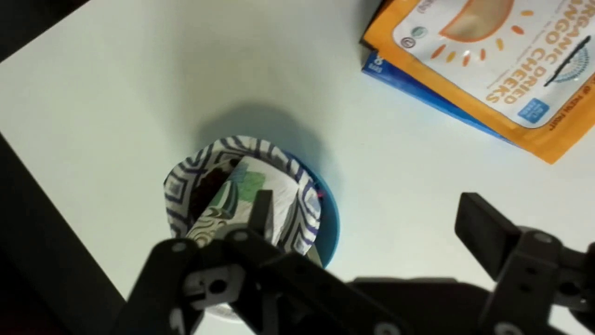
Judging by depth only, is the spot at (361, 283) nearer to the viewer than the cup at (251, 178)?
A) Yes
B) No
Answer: A
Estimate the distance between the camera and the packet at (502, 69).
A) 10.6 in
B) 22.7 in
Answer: A
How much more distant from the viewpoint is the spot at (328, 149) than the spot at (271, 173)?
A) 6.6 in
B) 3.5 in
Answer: B
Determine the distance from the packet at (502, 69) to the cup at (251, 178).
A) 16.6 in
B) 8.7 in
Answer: B
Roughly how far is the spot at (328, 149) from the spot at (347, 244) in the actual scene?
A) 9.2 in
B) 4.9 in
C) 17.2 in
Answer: B
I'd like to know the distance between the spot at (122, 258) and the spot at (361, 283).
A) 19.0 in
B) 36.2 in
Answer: A
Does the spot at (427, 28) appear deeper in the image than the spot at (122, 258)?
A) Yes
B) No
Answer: B
